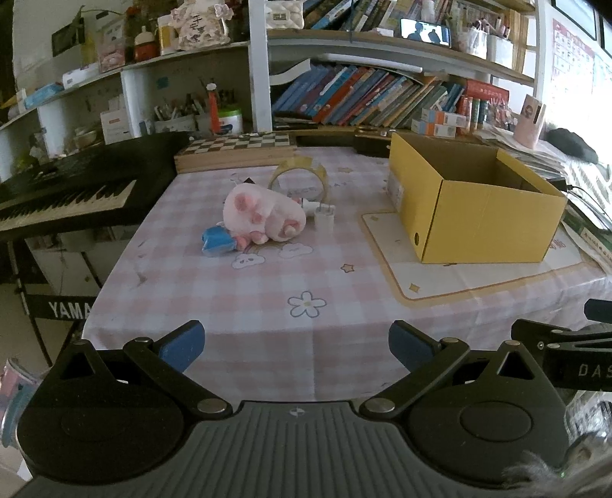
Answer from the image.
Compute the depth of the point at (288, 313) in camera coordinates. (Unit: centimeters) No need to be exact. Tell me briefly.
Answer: The camera sees the point at (288, 313) at a depth of 29 centimeters.
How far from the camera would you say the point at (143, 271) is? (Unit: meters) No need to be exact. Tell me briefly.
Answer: The distance between the lens and the point at (143, 271) is 0.35 meters.
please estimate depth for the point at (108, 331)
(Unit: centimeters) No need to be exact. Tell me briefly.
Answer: The estimated depth of the point at (108, 331) from the camera is 27 centimeters.
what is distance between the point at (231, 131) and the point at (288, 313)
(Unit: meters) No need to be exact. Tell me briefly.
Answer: A string stretched from the point at (231, 131) to the point at (288, 313) would measure 0.66 meters.
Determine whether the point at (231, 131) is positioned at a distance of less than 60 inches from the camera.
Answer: Yep.
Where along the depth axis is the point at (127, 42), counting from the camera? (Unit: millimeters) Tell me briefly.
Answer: The depth of the point at (127, 42) is 575 millimeters.
